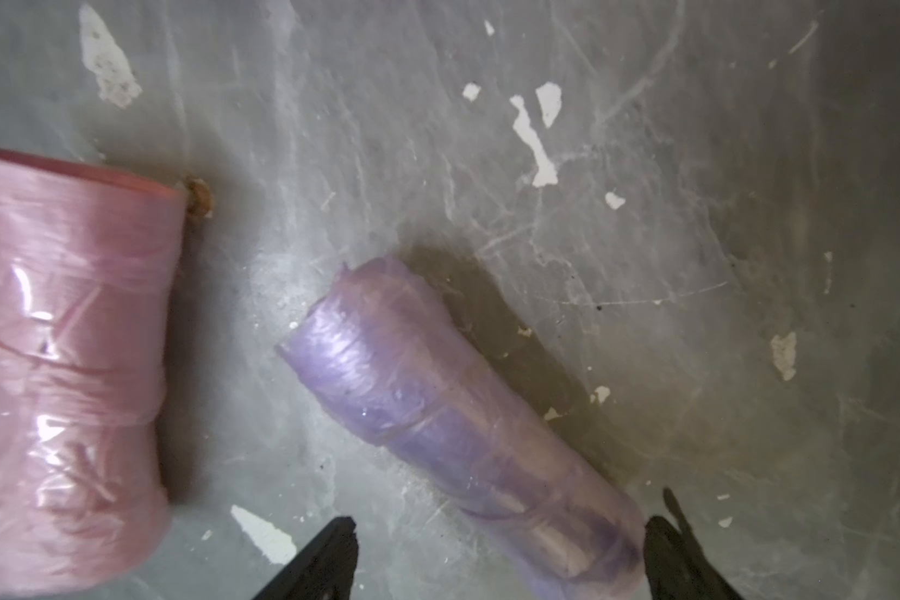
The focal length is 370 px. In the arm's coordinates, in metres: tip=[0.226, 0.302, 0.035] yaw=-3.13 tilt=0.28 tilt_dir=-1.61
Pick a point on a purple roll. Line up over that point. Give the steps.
Purple roll: pixel (443, 407)
Spot straight below the gripper: (489, 466)
Gap right in the picture ~ -0.012 m
Gap up in the picture ~ 0.033 m
Picture right, in the arm's axes = (cos(yaw), sin(yaw)) = (cos(-3.13), sin(-3.13)) = (-1.000, -0.012)
Picture up, in the arm's axes = (-sin(yaw), cos(yaw)) = (0.012, -1.000)
Move = gap right * picture right + gap up * picture up = -0.012 * (-1.000, -0.012) + 0.033 * (0.012, -1.000) = (0.012, -0.033) m
Goal = tip + move = (0.226, 0.302) + (0.012, -0.033) = (0.238, 0.269) m
Length of the move = sqrt(0.012**2 + (-0.033)**2) = 0.035 m
Lined up to begin with (within 0.02 m)? 0.035 >= 0.02, so no
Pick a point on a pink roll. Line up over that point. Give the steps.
Pink roll: pixel (64, 367)
Spot straight below the gripper: (489, 466)
Gap right in the picture ~ -0.101 m
Gap up in the picture ~ 0.043 m
Picture right, in the arm's axes = (cos(yaw), sin(yaw)) = (cos(-3.13), sin(-3.13)) = (-1.000, -0.012)
Picture up, in the arm's axes = (-sin(yaw), cos(yaw)) = (0.012, -1.000)
Move = gap right * picture right + gap up * picture up = -0.101 * (-1.000, -0.012) + 0.043 * (0.012, -1.000) = (0.102, -0.042) m
Goal = tip + move = (0.226, 0.302) + (0.102, -0.042) = (0.328, 0.260) m
Length of the move = sqrt(0.102**2 + (-0.042)**2) = 0.110 m
Lined up to begin with (within 0.02 m)? 0.110 >= 0.02, so no
